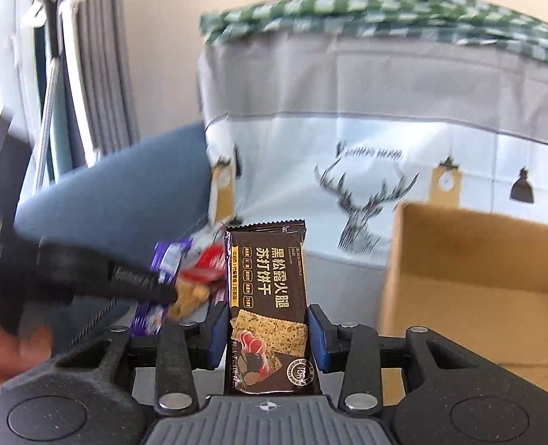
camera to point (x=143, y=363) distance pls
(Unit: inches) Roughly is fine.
approx. 3 inches
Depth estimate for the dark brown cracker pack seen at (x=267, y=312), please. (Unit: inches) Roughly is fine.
approx. 5 inches
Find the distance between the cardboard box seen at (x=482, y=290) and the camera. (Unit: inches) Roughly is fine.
approx. 13 inches
